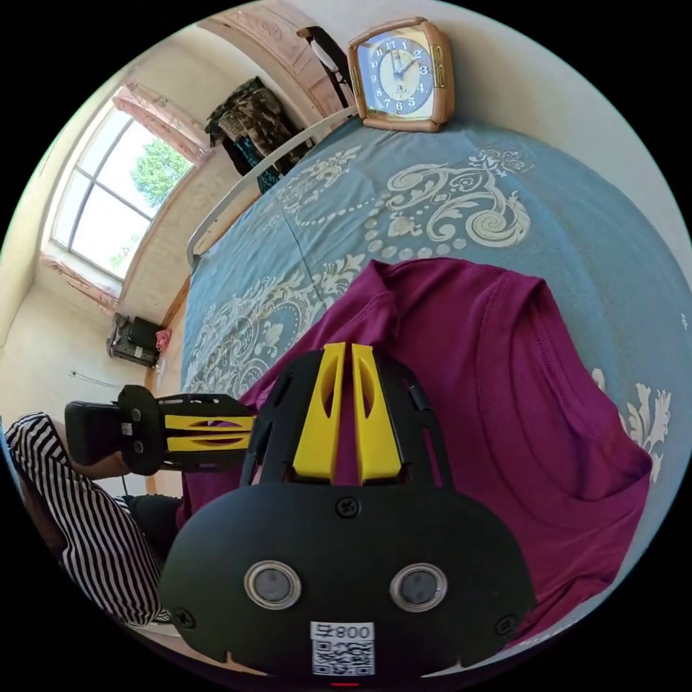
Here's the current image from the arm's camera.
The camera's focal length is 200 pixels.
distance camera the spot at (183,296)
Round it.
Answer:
2.89 meters
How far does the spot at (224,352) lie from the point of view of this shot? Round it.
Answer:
0.41 meters
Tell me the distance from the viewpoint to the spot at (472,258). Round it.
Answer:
0.21 meters
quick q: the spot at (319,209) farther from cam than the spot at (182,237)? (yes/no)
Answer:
no
